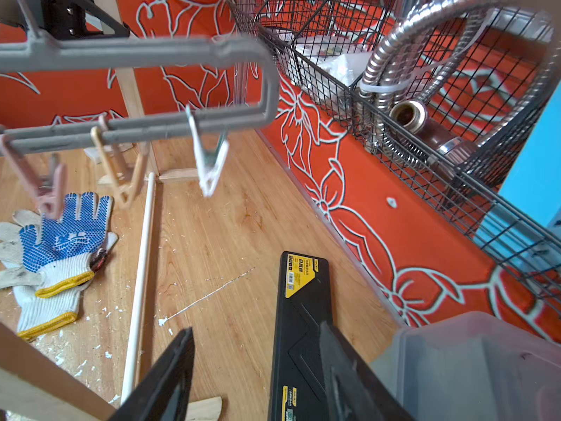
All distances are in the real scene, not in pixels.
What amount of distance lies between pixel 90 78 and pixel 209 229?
1.765 feet

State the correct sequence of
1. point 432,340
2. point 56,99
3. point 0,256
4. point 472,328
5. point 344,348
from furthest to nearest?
point 56,99 → point 0,256 → point 432,340 → point 472,328 → point 344,348

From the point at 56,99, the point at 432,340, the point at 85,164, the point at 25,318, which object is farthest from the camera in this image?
the point at 56,99

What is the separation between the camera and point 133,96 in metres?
0.387

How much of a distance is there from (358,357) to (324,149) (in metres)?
0.498

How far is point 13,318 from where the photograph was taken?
30.7 cm

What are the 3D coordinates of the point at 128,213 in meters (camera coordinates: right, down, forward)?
(-0.316, 0.005, 0.457)

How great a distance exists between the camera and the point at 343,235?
546mm

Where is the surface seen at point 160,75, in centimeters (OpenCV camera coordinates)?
(-36.5, -37.8, 66.6)

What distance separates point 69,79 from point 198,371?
0.736 meters

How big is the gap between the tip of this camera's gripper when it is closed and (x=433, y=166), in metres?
0.209

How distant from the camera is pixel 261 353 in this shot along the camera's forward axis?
35.5 centimetres

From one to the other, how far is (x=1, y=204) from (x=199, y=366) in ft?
1.618

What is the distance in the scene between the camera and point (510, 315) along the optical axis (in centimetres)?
32.7

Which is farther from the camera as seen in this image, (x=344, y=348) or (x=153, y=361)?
(x=153, y=361)

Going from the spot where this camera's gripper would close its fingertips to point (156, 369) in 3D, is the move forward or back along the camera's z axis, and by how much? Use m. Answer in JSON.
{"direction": "back", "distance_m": 0.027}

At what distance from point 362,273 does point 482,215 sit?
1.079 feet

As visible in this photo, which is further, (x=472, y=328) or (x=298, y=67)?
(x=298, y=67)

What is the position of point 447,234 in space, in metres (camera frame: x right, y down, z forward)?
(0.238, 0.032, 0.367)

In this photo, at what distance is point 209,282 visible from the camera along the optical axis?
0.405m

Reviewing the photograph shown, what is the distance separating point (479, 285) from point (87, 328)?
1.820 feet

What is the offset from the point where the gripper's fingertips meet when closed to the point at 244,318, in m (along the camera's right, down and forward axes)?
(-0.051, 0.114, 0.285)

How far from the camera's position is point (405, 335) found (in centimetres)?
29.9

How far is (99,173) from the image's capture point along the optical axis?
0.505 m

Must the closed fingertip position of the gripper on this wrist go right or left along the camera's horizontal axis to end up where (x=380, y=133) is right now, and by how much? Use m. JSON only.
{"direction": "right", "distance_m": 0.100}

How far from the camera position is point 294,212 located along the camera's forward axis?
21.61 inches

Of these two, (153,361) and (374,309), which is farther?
(374,309)
